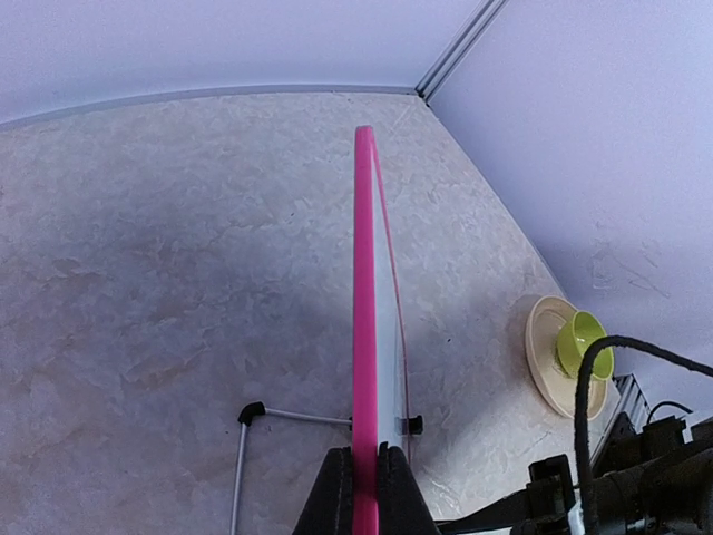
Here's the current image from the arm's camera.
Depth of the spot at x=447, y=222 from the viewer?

roughly 56.5 cm

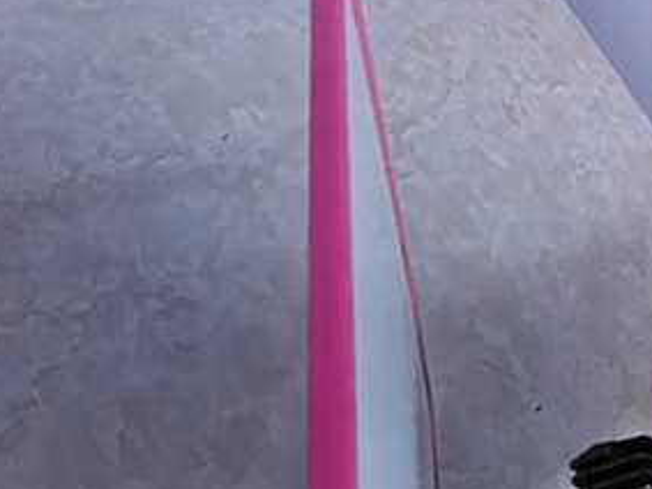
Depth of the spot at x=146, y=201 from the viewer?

roughly 39.4 cm

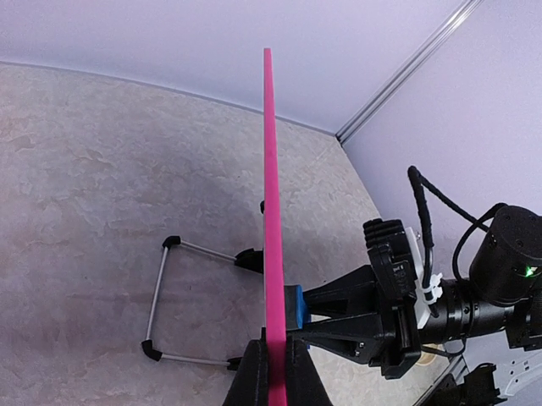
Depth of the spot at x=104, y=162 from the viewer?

roughly 37.3 cm

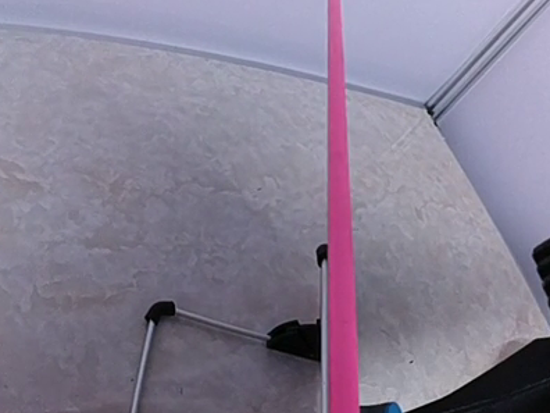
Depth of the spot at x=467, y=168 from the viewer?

roughly 85.3 cm

